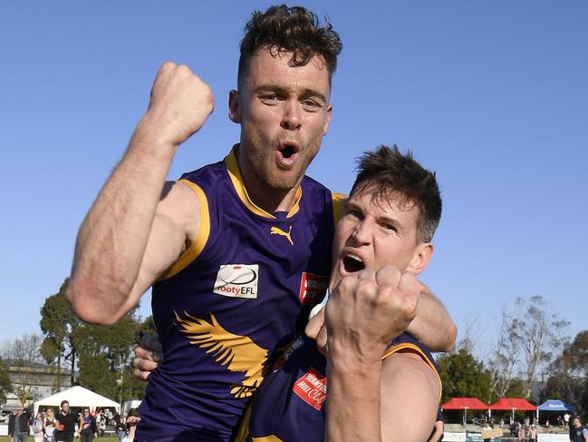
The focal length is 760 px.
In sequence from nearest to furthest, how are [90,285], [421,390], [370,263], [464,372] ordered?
[90,285]
[421,390]
[370,263]
[464,372]

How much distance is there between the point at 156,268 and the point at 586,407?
78.4 meters

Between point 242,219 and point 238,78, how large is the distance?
0.82 meters

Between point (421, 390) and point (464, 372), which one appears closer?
point (421, 390)

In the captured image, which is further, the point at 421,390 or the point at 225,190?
the point at 225,190

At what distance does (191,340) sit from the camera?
13.7ft

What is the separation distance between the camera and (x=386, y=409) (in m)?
3.06

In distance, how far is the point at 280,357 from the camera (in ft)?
14.2

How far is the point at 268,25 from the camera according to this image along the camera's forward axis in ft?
13.5

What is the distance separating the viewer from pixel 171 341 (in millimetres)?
4270

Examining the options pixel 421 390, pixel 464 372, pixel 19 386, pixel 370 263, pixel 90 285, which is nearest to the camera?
pixel 90 285

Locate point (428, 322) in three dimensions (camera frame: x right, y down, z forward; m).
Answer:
(0.75, 0.56, 4.20)

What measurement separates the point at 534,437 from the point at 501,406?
7783 mm

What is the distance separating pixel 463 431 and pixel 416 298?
1974 inches

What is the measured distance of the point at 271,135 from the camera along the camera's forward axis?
4.02 m

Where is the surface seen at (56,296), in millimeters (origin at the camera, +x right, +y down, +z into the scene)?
(-22881, 7249, 72938)

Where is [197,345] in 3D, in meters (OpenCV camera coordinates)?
(-0.53, 0.69, 4.18)

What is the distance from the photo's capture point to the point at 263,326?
166 inches

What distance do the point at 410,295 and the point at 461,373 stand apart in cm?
6027

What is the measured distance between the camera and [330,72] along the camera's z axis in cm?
429

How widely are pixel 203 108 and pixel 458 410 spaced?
6036 cm

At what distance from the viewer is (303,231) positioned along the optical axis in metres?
4.43
